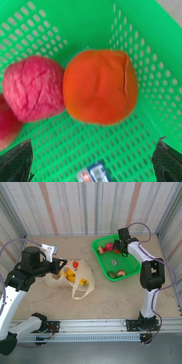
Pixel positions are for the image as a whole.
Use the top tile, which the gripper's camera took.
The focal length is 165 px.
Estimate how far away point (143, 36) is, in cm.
11.7
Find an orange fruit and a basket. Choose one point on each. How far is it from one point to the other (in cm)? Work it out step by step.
Orange fruit: at (99, 86), depth ≈ 13.3 cm
Basket: at (177, 78), depth ≈ 11.4 cm
Offset in the image plane ≈ 5.3 cm
Depth offset = 13.3 − 11.4 = 1.9 cm
Straight-line distance = √(offset in the image plane² + depth offset²) = √(5.3² + 1.9²) = 5.6 cm
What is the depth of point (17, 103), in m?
0.153
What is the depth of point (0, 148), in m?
0.182
